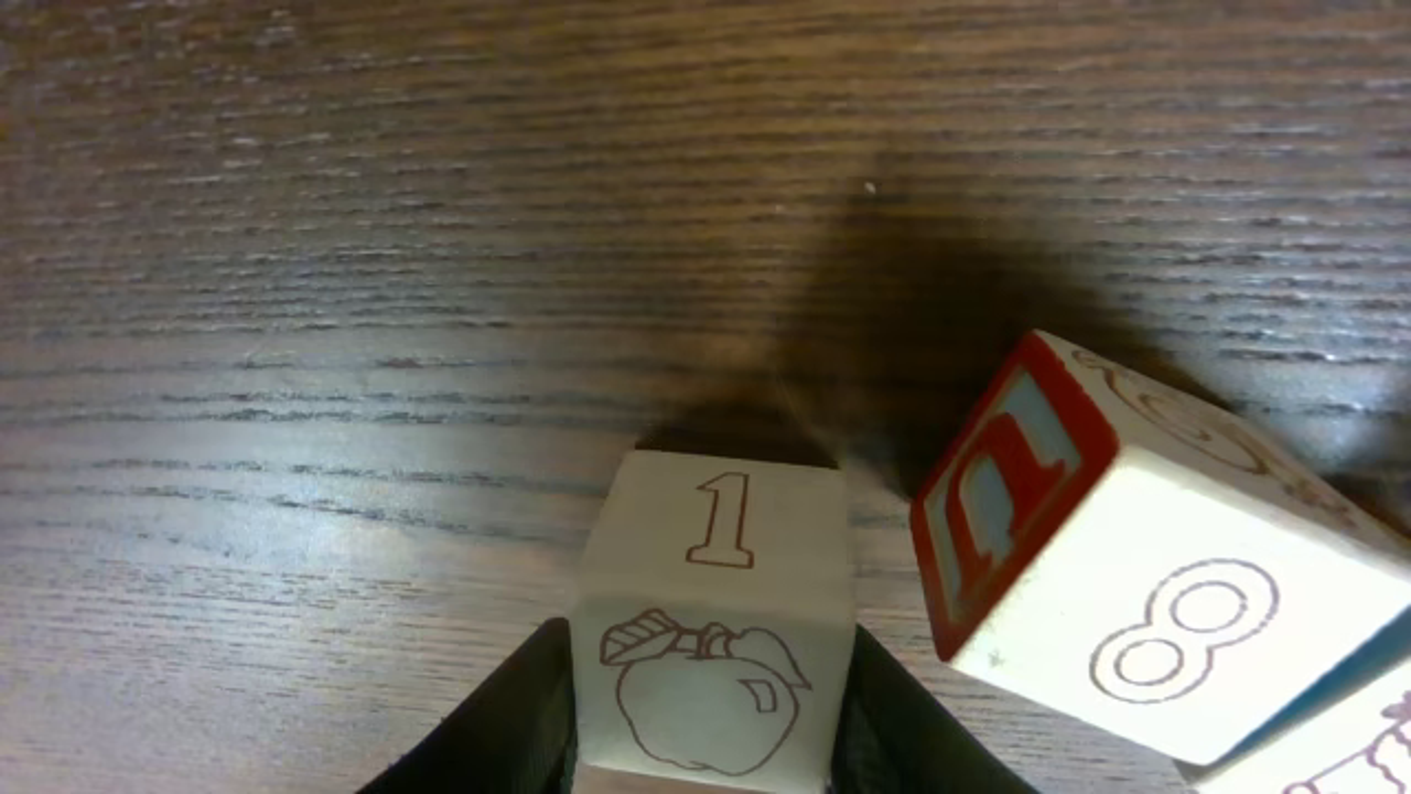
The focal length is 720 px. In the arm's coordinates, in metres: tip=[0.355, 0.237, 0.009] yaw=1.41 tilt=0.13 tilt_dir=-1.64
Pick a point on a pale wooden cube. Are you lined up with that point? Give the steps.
Pale wooden cube: at (1334, 748)
Going straight down, the gripper lands at: (697, 657)
Error right in the picture ≈ 0.065 m
Error up in the picture ≈ 0.011 m, after correcting for the viewing angle (in raw pixels, the point is below the landing spot)
Picture right, in the arm's axes = (cos(yaw), sin(yaw)) = (cos(1.41), sin(1.41)) = (0.160, 0.987)
Picture up, in the arm's axes = (-sin(yaw), cos(yaw)) = (-0.987, 0.160)
Move = error right · picture right + error up · picture up = 0.065 · (0.160, 0.987) + 0.011 · (-0.987, 0.160) = (0.000, 0.066) m
Goal = tip + move = (0.355, 0.237) + (0.000, 0.066) = (0.355, 0.303) m
Distance to move = √(0.000² + 0.066²) = 0.066 m
Lined up (within 0.02 m)? 0.066 ≥ 0.02, so no
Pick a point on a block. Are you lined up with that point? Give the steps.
Block: at (1158, 576)
Going straight down, the gripper lands at: (697, 657)
Error right in the picture ≈ 0.044 m
Error up in the picture ≈ 0.029 m
Picture right, in the arm's axes = (cos(yaw), sin(yaw)) = (cos(1.41), sin(1.41)) = (0.160, 0.987)
Picture up, in the arm's axes = (-sin(yaw), cos(yaw)) = (-0.987, 0.160)
Move = error right · picture right + error up · picture up = 0.044 · (0.160, 0.987) + 0.029 · (-0.987, 0.160) = (-0.022, 0.048) m
Goal = tip + move = (0.355, 0.237) + (-0.022, 0.048) = (0.333, 0.285) m
Distance to move = √((-0.022)² + 0.048²) = 0.053 m
Lined up (within 0.02 m)? 0.053 ≥ 0.02, so no
